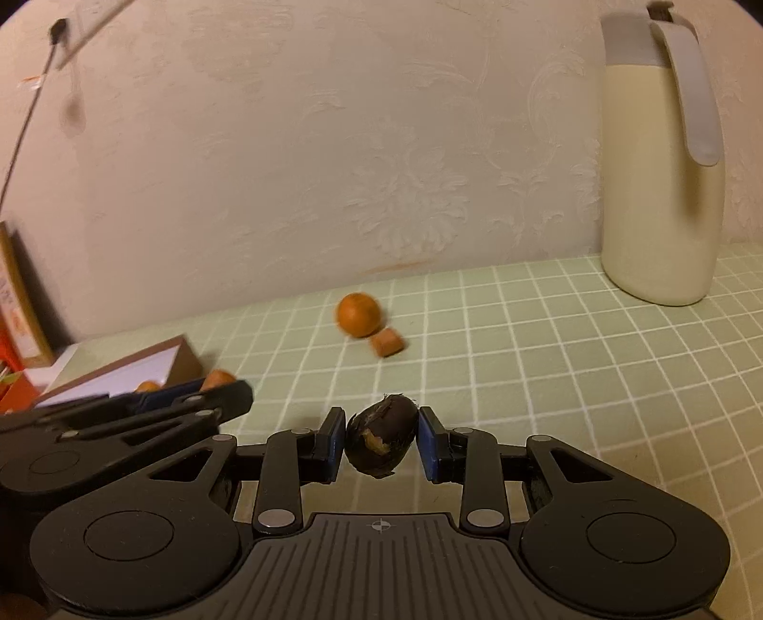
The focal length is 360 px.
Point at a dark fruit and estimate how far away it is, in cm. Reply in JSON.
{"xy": [380, 436], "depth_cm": 12.5}
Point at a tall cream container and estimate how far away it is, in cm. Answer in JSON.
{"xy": [650, 201], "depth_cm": 21.7}
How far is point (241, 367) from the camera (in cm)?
34.6
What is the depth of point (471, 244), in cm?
39.7
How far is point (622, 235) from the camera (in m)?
0.264
